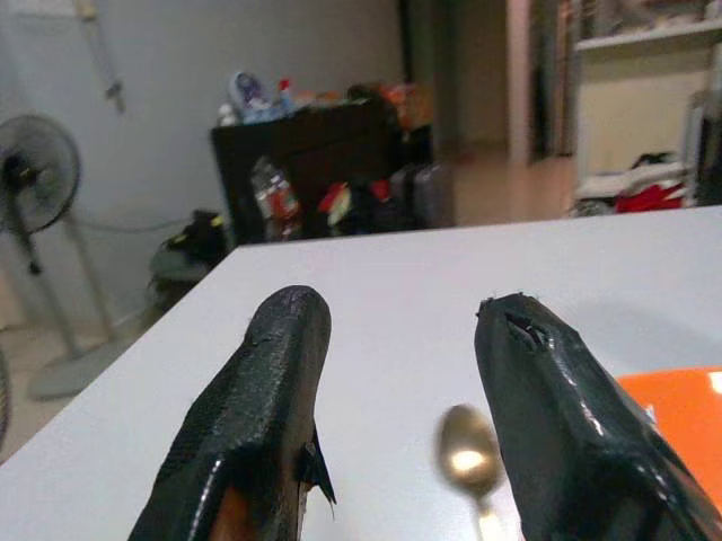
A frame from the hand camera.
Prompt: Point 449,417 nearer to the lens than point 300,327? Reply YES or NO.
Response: NO

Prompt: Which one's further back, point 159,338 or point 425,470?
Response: point 159,338

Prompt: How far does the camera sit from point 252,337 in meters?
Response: 0.079 metres

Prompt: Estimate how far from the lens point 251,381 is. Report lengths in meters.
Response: 0.066 metres

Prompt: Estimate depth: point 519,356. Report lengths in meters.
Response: 0.076 metres

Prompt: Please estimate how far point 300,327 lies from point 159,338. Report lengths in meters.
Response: 0.523 metres

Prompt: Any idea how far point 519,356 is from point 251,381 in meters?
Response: 0.043 metres

